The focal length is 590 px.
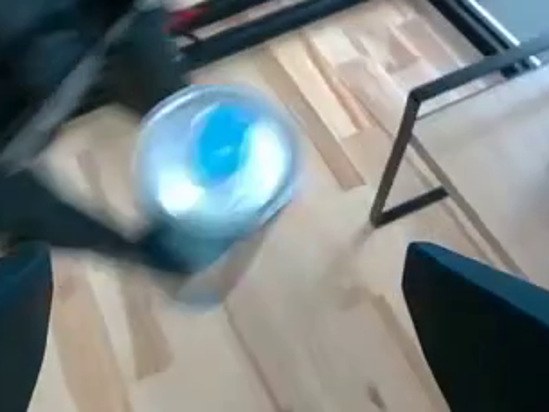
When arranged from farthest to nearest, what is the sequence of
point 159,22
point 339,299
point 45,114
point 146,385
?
point 339,299, point 146,385, point 159,22, point 45,114

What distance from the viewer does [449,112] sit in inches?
16.19

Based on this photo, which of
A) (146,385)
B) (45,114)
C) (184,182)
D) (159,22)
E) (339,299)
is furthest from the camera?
(339,299)

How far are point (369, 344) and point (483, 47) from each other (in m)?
0.337

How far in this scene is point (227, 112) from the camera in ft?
0.623

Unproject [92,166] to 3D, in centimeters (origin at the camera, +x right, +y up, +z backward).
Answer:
(-18.1, 3.9, -56.6)

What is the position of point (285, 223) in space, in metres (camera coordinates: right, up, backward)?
(0.008, -0.016, -0.535)

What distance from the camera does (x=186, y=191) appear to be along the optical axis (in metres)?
0.181

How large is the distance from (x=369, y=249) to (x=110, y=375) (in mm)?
241

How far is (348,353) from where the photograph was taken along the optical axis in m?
0.479

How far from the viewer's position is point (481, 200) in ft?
1.243

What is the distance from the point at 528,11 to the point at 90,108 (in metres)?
1.598

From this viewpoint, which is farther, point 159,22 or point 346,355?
point 346,355

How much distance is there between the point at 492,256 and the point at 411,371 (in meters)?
0.122

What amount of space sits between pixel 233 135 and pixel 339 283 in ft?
1.109

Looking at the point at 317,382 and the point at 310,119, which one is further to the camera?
the point at 310,119

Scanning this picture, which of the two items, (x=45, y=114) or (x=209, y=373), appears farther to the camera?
(x=209, y=373)

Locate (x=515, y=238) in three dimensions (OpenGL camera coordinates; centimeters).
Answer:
(13.8, -1.8, -36.7)

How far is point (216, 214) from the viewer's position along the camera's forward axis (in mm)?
180

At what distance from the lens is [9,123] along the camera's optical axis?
19.9cm

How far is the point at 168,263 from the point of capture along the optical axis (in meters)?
0.219

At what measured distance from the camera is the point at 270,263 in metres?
0.516

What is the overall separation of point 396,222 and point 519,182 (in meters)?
0.160
